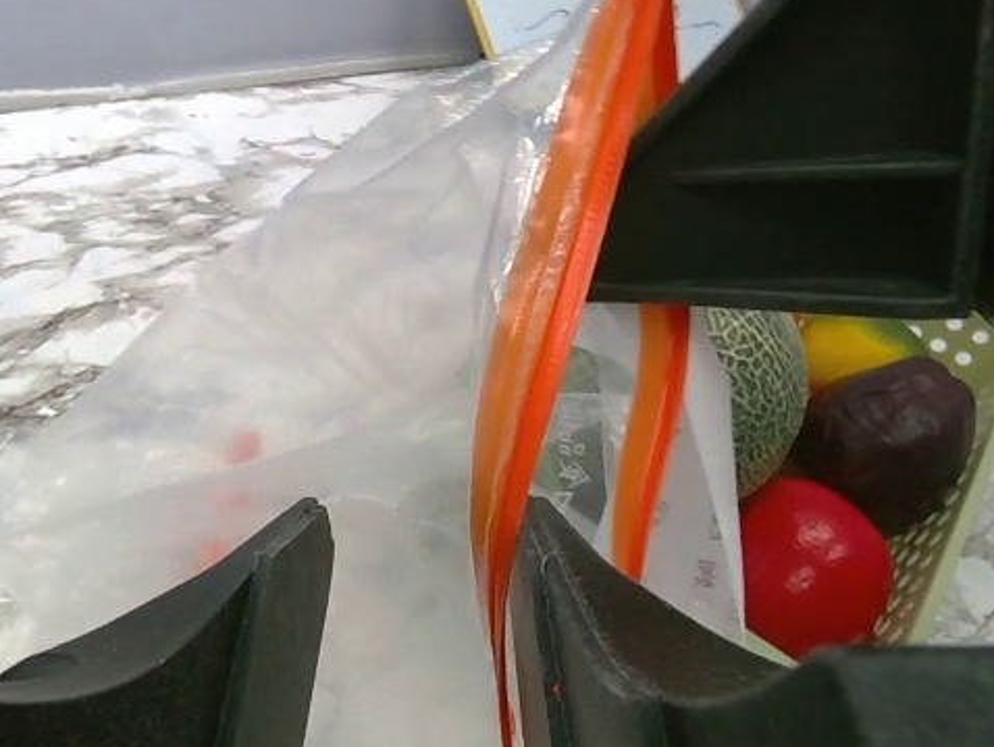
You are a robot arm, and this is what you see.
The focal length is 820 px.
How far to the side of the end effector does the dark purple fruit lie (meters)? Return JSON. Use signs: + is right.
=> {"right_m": 0.193}
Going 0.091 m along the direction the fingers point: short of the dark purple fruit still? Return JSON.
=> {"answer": true}
